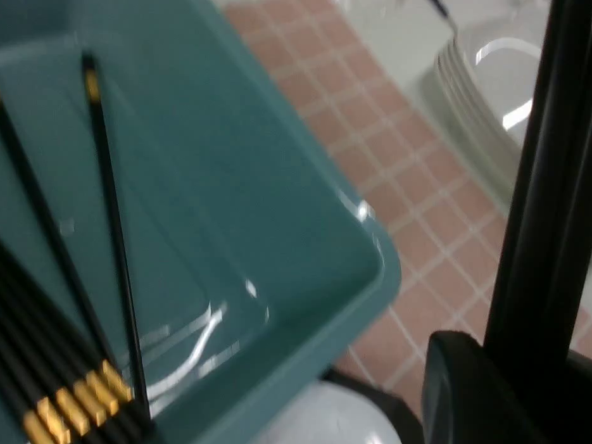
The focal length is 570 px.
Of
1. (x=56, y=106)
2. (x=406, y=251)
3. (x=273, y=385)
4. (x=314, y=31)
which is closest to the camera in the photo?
(x=273, y=385)

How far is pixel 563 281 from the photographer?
0.323 ft

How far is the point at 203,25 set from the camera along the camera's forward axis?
0.341 meters

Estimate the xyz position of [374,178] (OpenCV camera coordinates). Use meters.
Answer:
(0.065, -0.036, 0.476)

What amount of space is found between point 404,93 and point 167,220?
0.281 metres

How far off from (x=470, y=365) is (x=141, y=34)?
34.5cm

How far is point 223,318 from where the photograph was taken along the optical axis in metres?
0.357

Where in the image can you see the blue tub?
(318,184)

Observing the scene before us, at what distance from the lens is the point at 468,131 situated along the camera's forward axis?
537 mm

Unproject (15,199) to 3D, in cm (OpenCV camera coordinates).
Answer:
(-16.4, -1.3, 33.3)

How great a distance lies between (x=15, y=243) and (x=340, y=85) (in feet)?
1.000

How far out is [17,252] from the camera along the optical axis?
1.047ft

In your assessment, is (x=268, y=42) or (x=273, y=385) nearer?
(x=273, y=385)

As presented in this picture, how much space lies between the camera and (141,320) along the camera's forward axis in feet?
1.092

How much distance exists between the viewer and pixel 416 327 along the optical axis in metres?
0.419

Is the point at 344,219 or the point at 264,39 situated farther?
the point at 264,39

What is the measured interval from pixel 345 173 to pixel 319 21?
16.5 centimetres

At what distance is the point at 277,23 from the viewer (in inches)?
20.05

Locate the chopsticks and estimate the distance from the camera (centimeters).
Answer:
(565,184), 9.6 centimeters
